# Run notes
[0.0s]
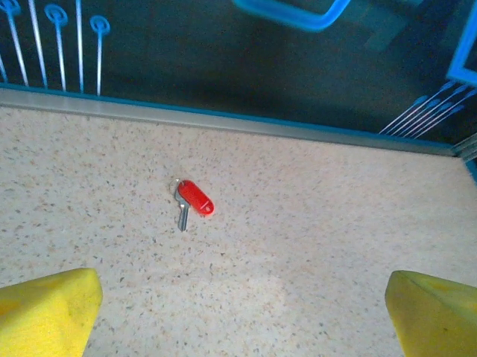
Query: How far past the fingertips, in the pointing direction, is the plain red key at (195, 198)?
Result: Roughly 211 millimeters
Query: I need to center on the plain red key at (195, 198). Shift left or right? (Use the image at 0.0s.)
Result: Left
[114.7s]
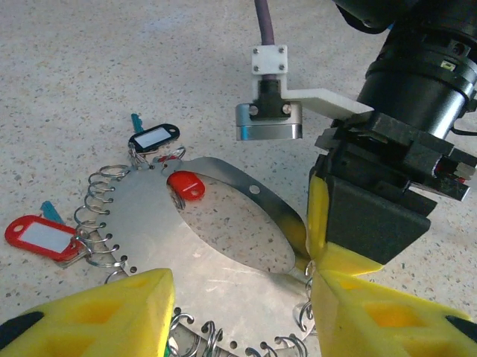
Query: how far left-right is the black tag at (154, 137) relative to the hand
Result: Left: 79 millimeters
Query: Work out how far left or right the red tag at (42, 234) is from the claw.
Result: Left: 131 millimeters
